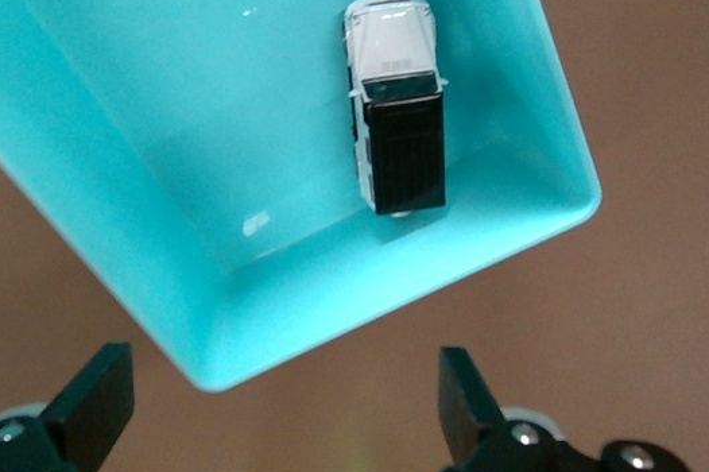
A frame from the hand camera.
Q: Compute the x-y correction (end-effector frame, no approach) needed to point the gripper at the turquoise bin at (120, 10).
1: 10.7 centimeters to the left / 13.5 centimeters up 2: 10.7 centimeters to the right / 13.5 centimeters up 3: 10.7 centimeters to the left / 13.5 centimeters down 4: 10.7 centimeters to the right / 13.5 centimeters down
A: 1
Q: Along the gripper's pointing direction, would the turquoise bin lie beyond a 10 centimeters advance?
1: Yes 2: No
A: 1
